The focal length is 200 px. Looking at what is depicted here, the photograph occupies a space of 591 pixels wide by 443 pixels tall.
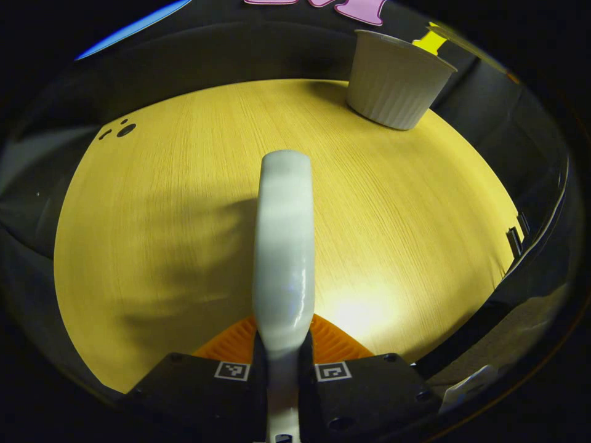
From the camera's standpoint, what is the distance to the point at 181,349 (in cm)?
14.0

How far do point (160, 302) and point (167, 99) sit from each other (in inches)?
21.44

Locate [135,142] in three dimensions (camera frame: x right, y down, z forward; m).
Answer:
(-0.307, -0.179, 0.258)

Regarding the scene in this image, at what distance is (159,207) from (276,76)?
1.616ft

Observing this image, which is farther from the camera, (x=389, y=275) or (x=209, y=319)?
(x=389, y=275)

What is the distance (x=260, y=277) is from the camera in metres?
0.11

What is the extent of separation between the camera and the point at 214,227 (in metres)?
0.21

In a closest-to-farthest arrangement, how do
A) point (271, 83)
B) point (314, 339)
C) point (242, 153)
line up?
point (314, 339), point (242, 153), point (271, 83)

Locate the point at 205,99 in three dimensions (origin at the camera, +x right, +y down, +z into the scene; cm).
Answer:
(-19.9, -32.1, 33.4)

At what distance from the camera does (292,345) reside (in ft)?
0.31

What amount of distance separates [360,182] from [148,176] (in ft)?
1.02

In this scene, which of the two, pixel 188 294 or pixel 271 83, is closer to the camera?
pixel 188 294

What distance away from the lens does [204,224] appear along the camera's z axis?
0.21 metres

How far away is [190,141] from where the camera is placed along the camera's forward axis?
263mm

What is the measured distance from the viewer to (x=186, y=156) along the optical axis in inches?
9.78

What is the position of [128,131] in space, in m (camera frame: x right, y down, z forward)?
(-0.363, -0.234, 0.273)

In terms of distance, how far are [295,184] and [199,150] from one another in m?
0.21

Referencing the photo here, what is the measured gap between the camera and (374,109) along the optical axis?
31.3cm

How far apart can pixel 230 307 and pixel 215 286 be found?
29 millimetres

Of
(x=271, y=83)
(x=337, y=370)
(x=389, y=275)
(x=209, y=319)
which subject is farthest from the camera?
(x=271, y=83)

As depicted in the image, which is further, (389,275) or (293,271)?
(389,275)

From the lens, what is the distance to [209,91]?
35.6 cm

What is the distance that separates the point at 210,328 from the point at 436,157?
50.8 cm
